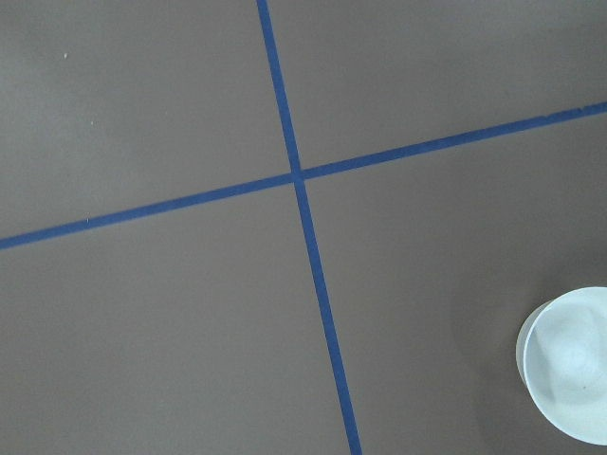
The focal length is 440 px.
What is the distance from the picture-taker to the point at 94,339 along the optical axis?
413 mm

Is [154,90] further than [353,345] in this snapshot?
Yes

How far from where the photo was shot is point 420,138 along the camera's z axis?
40.9 cm

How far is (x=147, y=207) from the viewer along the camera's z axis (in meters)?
0.42

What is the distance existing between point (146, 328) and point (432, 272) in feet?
0.88

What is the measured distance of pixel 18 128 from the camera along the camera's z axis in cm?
43.5

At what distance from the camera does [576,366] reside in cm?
37.7

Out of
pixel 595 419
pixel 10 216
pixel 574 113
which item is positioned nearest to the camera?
pixel 595 419

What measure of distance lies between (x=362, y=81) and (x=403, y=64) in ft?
0.14

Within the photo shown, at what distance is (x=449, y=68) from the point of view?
413 millimetres

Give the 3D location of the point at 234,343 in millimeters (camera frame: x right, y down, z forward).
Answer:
(-63, 105, 405)

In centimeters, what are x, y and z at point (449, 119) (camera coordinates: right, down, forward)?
(13.5, -10.2, 40.9)

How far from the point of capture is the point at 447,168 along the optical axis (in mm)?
405

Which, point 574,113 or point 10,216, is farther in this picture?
point 10,216

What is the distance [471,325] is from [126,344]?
0.32m

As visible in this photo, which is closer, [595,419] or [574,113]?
[595,419]

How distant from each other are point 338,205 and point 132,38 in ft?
0.86

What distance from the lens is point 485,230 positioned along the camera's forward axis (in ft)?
1.31

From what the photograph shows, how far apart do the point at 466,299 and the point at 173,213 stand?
28.1 centimetres

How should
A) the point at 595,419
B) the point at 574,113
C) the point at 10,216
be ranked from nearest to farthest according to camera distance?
the point at 595,419, the point at 574,113, the point at 10,216

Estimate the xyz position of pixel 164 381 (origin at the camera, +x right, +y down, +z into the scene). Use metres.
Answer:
(-0.128, 0.140, 0.406)

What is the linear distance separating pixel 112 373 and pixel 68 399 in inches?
1.91

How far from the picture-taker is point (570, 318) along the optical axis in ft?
1.25
